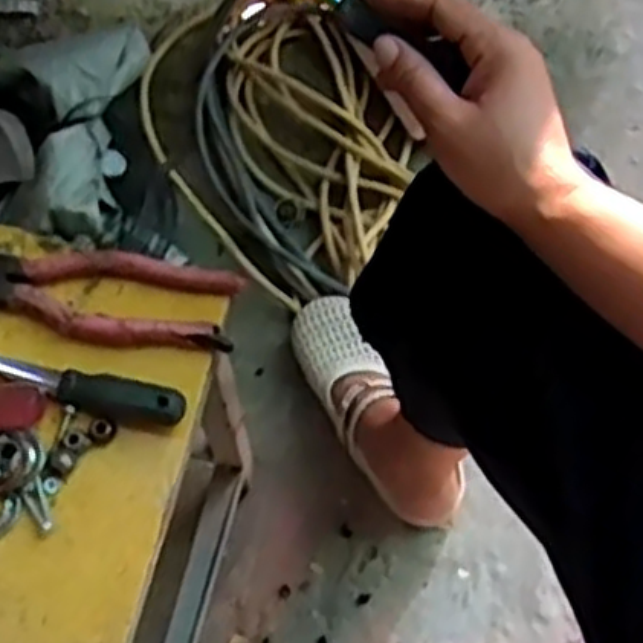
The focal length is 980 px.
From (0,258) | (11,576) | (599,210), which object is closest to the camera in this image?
(599,210)

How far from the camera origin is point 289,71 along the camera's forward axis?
110.8cm

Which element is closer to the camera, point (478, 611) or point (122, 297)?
point (122, 297)

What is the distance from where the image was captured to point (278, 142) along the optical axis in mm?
1110

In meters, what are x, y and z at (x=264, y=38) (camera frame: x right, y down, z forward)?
(-0.063, -0.320, 1.143)

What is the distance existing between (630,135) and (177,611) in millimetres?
697

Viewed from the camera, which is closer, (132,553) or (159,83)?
(132,553)

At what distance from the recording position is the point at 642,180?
106.3 cm

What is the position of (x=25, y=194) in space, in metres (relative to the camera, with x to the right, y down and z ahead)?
(-0.289, -0.123, 0.999)

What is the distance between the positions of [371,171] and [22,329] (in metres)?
0.570

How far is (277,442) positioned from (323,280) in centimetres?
17.5

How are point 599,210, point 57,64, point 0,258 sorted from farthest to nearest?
point 57,64 → point 0,258 → point 599,210

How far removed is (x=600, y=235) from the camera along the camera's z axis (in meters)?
0.471

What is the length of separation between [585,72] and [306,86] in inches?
12.96

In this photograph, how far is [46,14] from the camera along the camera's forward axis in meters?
1.189

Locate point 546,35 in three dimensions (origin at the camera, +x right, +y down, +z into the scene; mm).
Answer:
(271, -343, 1186)

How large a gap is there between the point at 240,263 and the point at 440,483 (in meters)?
0.323

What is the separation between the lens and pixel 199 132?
1.089 m

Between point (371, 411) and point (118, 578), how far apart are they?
419 millimetres

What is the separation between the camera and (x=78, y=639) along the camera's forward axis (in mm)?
514

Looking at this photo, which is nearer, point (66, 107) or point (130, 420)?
point (130, 420)

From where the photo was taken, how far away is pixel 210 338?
560 millimetres

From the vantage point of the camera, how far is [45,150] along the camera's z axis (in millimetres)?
988
